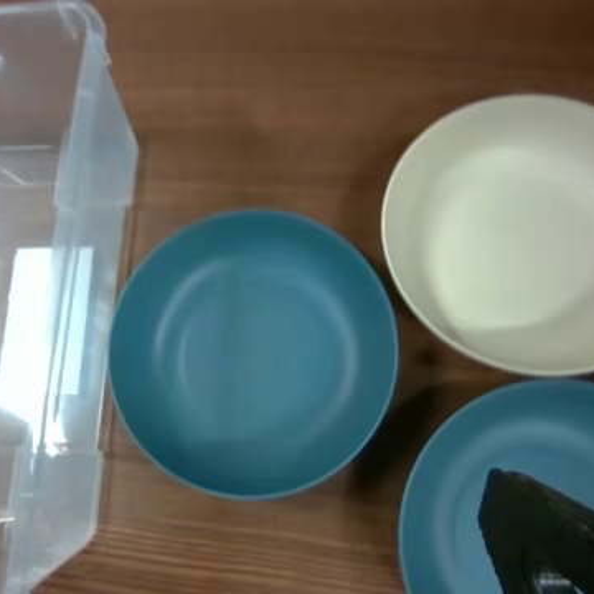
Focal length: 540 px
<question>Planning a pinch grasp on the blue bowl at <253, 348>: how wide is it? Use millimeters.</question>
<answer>It's about 204 mm across.</answer>
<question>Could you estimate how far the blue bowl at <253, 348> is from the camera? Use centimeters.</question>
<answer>I'd estimate 41.5 cm.</answer>
